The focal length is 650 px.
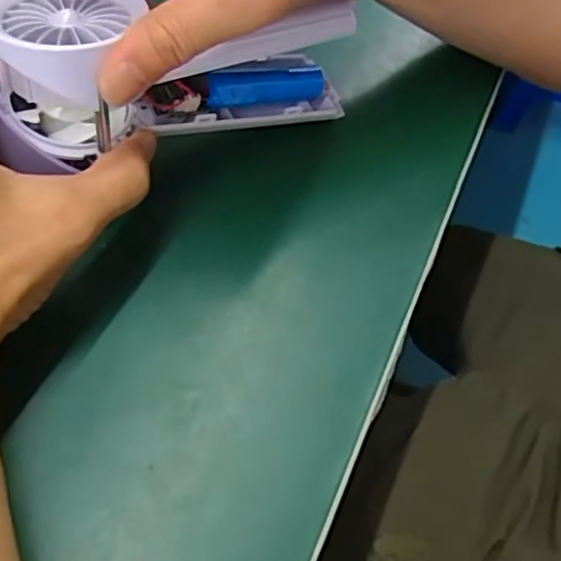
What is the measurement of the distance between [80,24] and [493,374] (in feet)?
1.271

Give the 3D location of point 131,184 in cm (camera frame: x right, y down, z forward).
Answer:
(-5.7, -3.7, 24.0)

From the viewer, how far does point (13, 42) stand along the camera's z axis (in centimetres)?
21.2

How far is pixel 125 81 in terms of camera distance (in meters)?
0.222

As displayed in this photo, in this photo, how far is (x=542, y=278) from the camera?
0.620 meters

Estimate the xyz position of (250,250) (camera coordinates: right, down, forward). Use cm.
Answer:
(-1.4, -1.5, 30.2)

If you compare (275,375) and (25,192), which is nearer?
(25,192)

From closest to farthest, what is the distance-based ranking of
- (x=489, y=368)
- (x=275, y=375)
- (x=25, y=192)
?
1. (x=25, y=192)
2. (x=275, y=375)
3. (x=489, y=368)

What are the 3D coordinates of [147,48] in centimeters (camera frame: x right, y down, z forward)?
(-4.7, -8.3, 22.0)

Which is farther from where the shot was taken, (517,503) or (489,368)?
(489,368)

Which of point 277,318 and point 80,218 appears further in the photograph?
point 277,318

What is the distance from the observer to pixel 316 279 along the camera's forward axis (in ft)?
0.973

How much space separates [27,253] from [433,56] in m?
0.289

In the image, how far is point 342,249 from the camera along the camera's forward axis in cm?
30.8

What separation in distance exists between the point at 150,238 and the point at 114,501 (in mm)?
109

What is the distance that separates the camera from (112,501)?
0.236 m

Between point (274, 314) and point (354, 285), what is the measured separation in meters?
0.039

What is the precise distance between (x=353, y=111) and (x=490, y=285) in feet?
1.034

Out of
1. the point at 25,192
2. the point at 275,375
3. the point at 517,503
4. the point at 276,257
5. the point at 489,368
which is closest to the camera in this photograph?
the point at 25,192

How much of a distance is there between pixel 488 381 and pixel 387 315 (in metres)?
0.240

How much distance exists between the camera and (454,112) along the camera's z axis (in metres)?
0.369

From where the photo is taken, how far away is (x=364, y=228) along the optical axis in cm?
31.7

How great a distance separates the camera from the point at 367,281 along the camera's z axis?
0.974 ft
